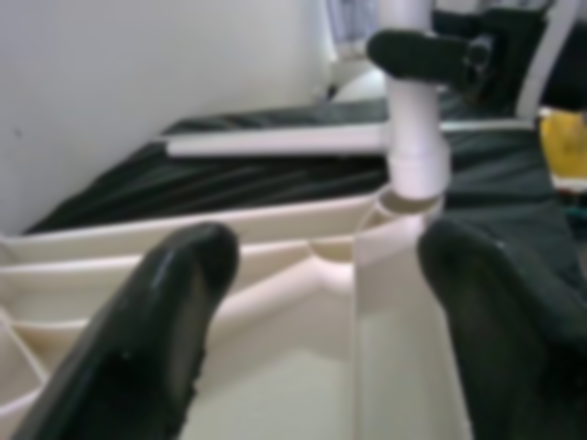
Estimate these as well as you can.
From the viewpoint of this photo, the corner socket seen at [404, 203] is thirty-three centimetres away.
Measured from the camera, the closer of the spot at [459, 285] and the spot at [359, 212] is the spot at [459, 285].
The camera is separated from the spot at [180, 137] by seventy-four centimetres.
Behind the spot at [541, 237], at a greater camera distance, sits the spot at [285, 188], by seventeen centimetres.
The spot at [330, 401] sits twenty-two centimetres from the camera.
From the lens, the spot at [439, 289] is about nine centimetres away.
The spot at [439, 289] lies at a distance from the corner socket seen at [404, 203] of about twenty-four centimetres.
